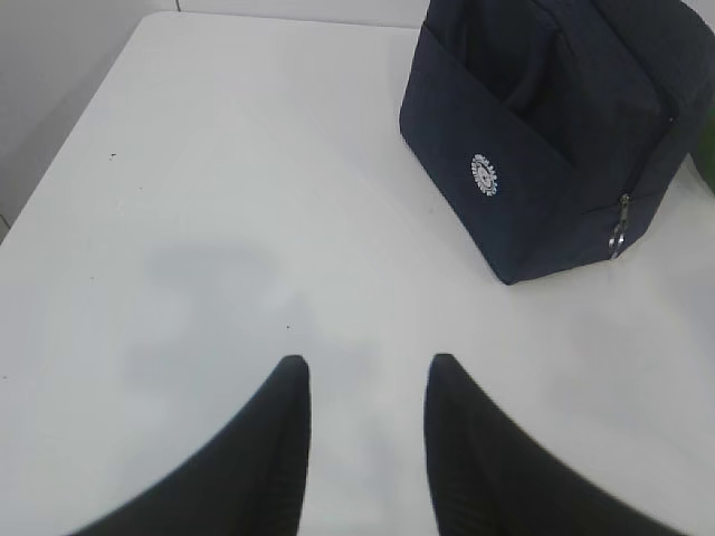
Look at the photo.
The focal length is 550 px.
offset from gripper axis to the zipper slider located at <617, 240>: right by 164 mm, then down by 50 mm
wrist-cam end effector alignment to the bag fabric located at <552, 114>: right by 104 mm, then up by 33 mm
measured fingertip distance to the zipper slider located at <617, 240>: 291 mm
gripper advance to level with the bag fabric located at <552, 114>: 211 mm
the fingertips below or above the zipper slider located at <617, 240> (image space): below
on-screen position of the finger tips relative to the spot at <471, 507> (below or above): above
